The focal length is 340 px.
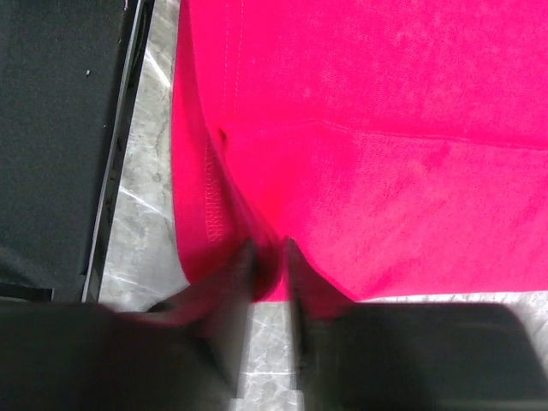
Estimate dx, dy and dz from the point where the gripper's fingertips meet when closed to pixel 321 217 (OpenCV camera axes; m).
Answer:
(0.025, -0.012, 0.012)

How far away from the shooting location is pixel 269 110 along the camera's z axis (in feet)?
0.450

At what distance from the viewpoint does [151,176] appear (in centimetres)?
13.8

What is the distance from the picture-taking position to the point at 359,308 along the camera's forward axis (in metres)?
0.034

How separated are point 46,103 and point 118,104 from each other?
24 millimetres

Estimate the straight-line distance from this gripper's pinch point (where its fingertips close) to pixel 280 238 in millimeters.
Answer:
11

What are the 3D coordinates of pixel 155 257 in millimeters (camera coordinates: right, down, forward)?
(-57, 24, 151)

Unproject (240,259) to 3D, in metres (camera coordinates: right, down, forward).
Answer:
(-0.014, 0.019, 0.116)

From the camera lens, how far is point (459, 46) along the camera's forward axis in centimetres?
14.7

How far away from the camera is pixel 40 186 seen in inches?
5.05

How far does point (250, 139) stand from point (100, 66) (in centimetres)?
6.0

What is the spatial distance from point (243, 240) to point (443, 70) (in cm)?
11.7

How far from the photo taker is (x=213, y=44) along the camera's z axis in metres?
0.123

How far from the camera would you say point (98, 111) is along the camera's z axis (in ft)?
0.406

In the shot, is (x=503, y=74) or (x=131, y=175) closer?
(x=131, y=175)

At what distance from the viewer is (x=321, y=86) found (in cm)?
13.9

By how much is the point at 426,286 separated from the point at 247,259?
0.121 m

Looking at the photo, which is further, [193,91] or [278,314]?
[278,314]

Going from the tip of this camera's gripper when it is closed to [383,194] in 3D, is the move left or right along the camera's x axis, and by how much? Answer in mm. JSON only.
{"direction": "right", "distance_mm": 56}

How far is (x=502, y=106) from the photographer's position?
163mm

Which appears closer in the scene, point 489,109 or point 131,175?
point 131,175

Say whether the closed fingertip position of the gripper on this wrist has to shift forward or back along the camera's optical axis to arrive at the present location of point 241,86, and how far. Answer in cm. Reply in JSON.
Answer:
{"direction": "back", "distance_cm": 1.8}

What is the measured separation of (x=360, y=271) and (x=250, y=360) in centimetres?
8.0

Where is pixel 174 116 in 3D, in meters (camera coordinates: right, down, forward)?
(-0.041, -0.034, 0.131)

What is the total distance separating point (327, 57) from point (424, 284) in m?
0.137
